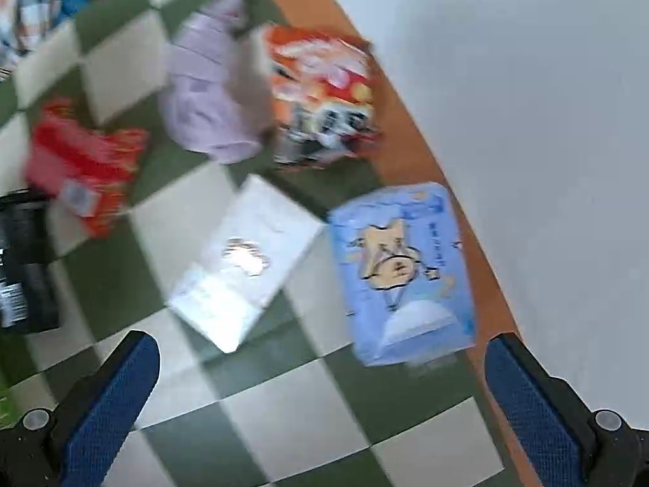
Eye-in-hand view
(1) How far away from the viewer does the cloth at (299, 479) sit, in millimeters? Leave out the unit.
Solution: 226
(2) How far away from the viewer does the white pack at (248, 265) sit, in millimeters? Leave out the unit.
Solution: 230
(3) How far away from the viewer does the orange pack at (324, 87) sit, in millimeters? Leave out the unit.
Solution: 192
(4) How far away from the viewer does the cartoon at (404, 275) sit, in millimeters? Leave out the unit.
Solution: 195
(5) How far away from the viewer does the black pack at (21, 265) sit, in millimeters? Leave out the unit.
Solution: 235
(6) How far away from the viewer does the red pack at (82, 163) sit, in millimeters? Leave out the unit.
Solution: 223
